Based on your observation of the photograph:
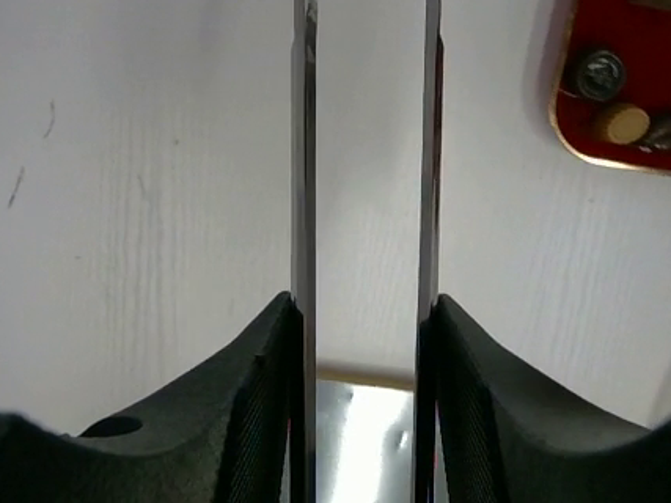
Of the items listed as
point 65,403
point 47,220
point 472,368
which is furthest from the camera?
point 65,403

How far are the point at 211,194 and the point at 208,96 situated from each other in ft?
0.164

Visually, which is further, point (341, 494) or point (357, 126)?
point (341, 494)

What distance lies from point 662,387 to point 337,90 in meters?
0.254

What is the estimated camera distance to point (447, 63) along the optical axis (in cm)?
30.3

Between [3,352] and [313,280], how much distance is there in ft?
0.589

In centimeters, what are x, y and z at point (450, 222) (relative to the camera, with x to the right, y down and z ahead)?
(6.2, -1.6, 32.7)

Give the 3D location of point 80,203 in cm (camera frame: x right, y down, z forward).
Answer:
(-13.3, -2.5, 33.1)

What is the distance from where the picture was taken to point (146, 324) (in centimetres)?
35.1

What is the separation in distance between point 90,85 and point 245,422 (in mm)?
278

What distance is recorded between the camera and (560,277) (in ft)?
1.096

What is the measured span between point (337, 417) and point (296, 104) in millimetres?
180

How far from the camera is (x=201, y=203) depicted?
32.9 cm

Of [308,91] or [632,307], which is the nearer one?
[308,91]

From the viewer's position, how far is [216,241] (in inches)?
13.18

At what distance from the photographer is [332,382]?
1.173 ft

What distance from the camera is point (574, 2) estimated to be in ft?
0.896

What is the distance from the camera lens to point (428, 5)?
0.295m

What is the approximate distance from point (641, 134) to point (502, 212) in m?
0.079

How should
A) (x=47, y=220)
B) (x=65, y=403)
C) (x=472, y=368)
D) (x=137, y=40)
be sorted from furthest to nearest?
(x=65, y=403) → (x=47, y=220) → (x=137, y=40) → (x=472, y=368)

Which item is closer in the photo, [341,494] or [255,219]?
[255,219]

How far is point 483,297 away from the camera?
33.9 centimetres

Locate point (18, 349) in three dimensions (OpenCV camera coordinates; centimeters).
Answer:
(-17.7, 5.5, 35.7)
